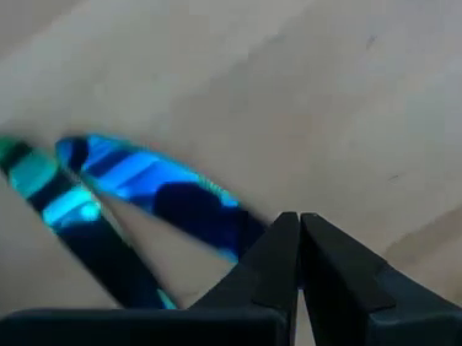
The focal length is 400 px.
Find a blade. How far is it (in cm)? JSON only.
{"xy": [64, 201], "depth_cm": 14.6}
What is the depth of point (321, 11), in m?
0.137
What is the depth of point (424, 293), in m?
0.062
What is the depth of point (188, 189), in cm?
14.2
